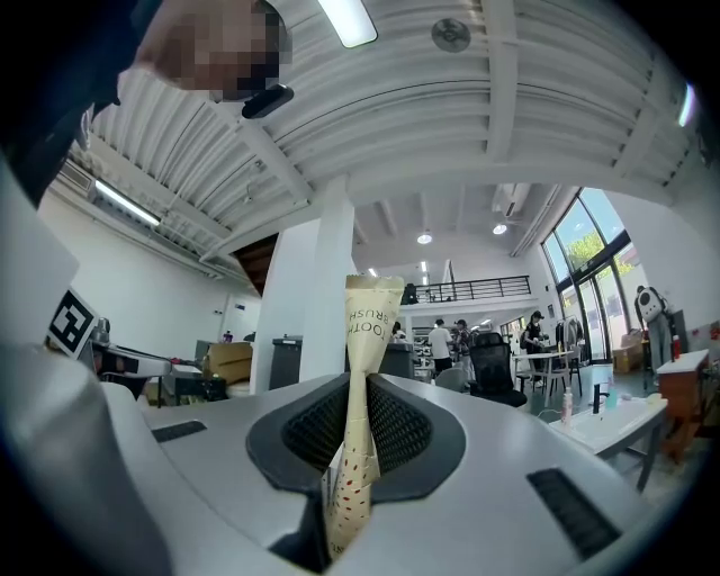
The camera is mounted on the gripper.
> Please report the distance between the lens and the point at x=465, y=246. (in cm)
613.7 centimetres.
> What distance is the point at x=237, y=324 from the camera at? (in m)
3.538 metres.
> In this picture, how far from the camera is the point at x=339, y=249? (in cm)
128.0 centimetres.
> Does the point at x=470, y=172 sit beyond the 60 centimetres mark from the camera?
Yes.
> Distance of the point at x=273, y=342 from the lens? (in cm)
141.1 centimetres.
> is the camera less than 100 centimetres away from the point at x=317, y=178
No.
